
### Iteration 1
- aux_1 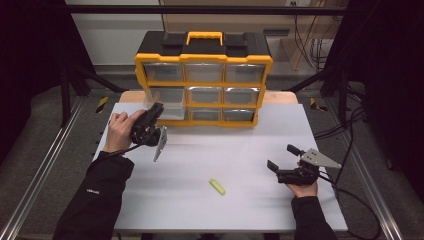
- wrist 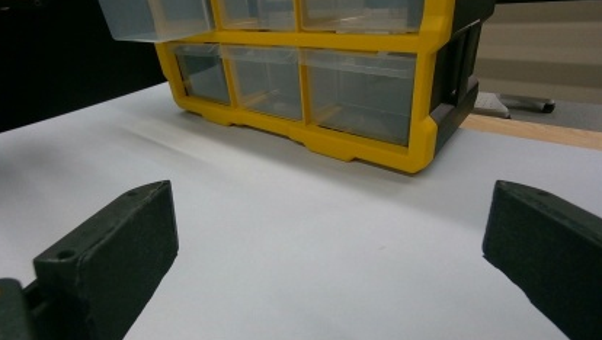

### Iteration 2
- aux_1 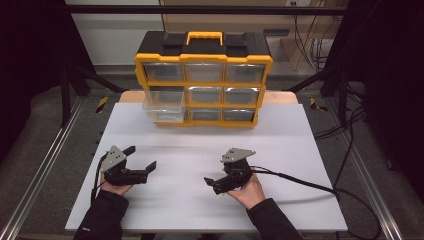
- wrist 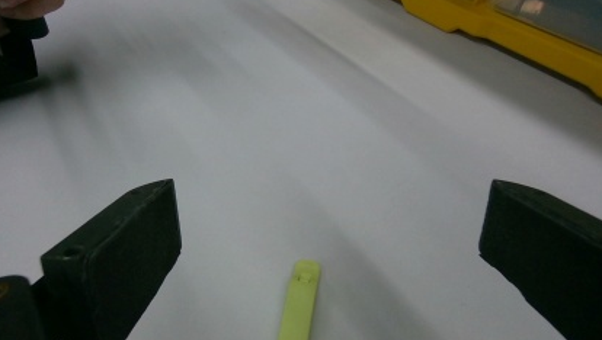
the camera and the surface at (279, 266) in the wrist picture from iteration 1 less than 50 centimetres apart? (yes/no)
yes
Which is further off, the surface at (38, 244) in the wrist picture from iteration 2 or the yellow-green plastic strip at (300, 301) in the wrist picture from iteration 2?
the surface at (38, 244) in the wrist picture from iteration 2
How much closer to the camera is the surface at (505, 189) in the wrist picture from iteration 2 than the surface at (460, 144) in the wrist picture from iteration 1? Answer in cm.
23.9 centimetres
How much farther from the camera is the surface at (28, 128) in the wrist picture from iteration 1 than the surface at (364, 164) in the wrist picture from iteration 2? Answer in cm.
31.3 centimetres
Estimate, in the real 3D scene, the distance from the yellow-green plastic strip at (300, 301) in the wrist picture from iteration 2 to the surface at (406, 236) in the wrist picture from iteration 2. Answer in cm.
6.6 centimetres
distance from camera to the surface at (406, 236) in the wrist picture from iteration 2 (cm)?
16.7 centimetres
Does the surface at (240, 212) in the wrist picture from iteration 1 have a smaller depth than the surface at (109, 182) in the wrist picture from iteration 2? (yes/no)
no
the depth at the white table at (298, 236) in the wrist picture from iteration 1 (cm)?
23.4 centimetres
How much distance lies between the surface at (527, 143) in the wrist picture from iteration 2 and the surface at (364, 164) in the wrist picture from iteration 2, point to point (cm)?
10.3 centimetres
